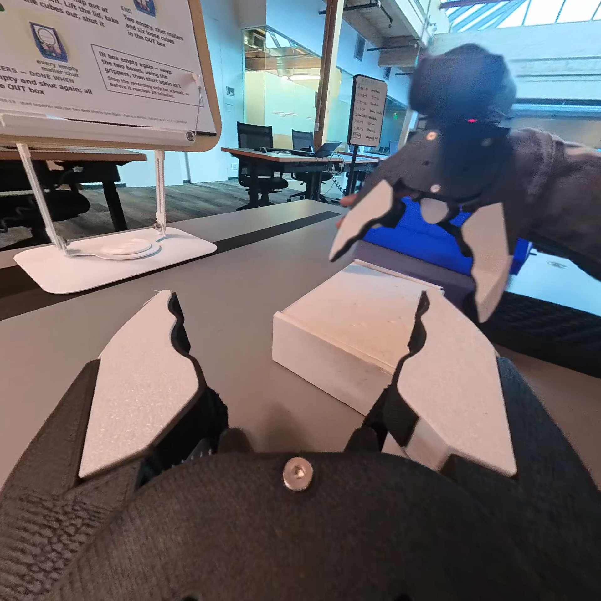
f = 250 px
**Question:** Pixel <113, 172> or pixel <170, 35>, which one's closer?
**Answer:** pixel <170, 35>

**Question:** Estimate the distance from the camera to pixel <146, 424>. Give it in m.
**Answer:** 0.06 m

**Question:** What's the length of the vector from pixel <136, 191> to pixel <349, 187>? Give it in m.
**Answer:** 3.61 m

